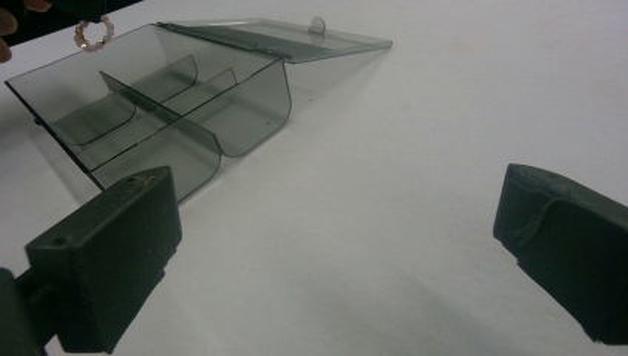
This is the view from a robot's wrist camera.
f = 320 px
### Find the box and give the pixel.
x=171, y=95

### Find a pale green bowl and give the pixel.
There isn't a pale green bowl in this view.

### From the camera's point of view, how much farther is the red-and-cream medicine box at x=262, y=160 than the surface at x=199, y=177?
This photo doesn't show any red-and-cream medicine box.

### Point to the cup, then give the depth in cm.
I can't tell, because I don't see any cup.

